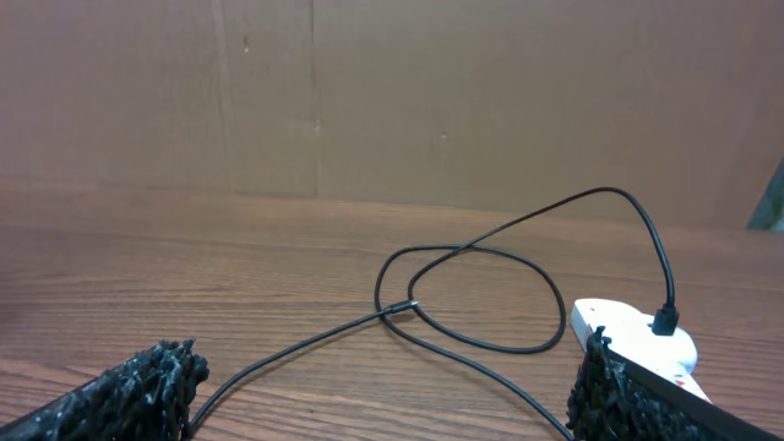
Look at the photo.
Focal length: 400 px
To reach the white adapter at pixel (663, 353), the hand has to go right.
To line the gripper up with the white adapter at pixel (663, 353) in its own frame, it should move 0.19 metres to the right and 0.13 metres down.
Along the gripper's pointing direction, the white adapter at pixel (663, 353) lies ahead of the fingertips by 0.14 metres.
